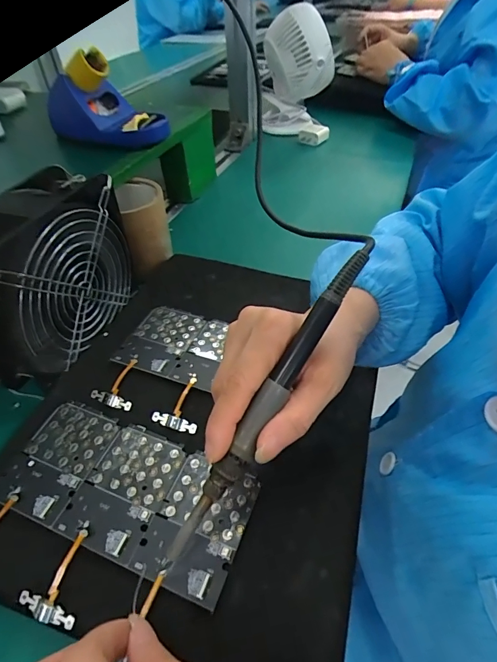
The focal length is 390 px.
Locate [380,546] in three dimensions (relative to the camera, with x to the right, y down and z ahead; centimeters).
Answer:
(10.4, 17.1, 30.7)

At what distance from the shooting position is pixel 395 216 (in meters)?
0.365

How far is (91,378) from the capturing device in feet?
1.045

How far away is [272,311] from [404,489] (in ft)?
0.548

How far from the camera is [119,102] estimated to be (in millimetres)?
493

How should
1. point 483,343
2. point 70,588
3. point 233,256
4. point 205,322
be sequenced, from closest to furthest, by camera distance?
point 70,588 → point 483,343 → point 205,322 → point 233,256

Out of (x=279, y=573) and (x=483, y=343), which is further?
(x=483, y=343)

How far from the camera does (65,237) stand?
295 millimetres

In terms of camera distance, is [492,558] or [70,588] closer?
[492,558]

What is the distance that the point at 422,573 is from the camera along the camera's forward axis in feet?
0.792

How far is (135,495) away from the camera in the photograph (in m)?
0.253

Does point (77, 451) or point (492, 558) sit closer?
point (492, 558)

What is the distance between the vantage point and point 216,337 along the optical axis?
35.2 cm

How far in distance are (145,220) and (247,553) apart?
0.328 meters

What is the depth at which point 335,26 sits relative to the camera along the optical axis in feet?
3.498

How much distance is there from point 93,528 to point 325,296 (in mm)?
199

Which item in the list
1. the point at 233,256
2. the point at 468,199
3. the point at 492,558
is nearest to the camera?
the point at 492,558

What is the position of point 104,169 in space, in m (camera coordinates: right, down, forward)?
(-0.184, -0.206, 0.495)

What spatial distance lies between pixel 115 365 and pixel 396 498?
0.243m

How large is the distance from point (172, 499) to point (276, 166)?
1.913 ft

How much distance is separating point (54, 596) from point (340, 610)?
0.160 metres

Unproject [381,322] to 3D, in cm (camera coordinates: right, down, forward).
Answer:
(10.3, -0.7, 30.3)

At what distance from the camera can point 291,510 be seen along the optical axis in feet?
0.823
